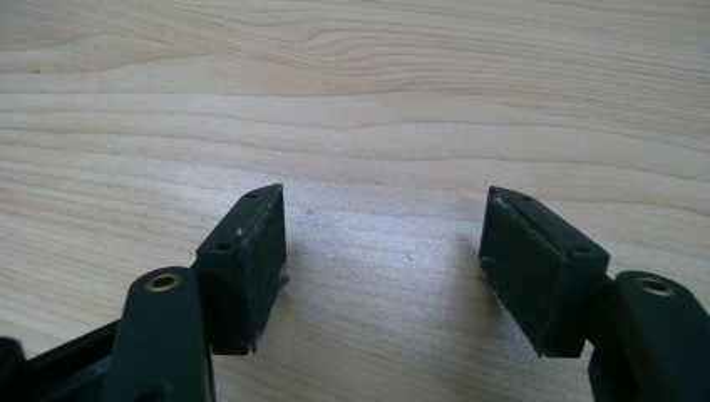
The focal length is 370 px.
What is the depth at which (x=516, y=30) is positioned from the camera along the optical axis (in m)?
0.16

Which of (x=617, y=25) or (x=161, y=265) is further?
(x=617, y=25)

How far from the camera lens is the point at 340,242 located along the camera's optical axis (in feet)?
0.35

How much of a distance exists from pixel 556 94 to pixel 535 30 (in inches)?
1.52

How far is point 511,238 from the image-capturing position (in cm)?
7.8

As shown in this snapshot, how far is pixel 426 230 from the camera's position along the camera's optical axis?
0.360ft

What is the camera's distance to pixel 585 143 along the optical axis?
127 mm

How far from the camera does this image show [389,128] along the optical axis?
0.13 metres

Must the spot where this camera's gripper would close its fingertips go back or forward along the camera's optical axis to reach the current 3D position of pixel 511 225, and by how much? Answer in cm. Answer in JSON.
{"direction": "back", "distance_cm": 3.4}

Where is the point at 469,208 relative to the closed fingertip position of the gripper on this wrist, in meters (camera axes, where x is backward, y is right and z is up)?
(-0.001, 0.027, 0.004)

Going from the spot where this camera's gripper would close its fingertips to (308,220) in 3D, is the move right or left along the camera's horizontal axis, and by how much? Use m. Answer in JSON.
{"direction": "left", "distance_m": 0.023}

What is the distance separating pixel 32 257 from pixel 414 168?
0.388 ft

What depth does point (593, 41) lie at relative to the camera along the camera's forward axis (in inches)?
6.07

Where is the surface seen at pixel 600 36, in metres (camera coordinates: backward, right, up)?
(-0.156, 0.106, 0.071)

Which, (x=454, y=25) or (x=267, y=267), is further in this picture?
(x=454, y=25)

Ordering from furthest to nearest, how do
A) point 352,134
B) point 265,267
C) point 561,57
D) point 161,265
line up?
point 561,57, point 352,134, point 161,265, point 265,267

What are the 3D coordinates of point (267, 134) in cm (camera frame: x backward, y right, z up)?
(-12.8, -3.1, 2.3)

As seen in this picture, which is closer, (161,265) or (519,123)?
(161,265)

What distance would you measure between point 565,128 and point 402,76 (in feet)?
0.20

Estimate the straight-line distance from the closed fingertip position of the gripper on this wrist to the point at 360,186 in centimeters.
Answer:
1.4

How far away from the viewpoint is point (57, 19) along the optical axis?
6.32 inches

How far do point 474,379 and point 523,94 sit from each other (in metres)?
0.10

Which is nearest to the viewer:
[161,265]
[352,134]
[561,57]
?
[161,265]

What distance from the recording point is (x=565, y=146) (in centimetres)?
12.6

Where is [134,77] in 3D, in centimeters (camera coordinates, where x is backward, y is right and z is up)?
(-14.2, -8.7, 4.8)

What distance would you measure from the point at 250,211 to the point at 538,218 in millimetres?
58

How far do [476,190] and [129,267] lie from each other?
10.7 cm
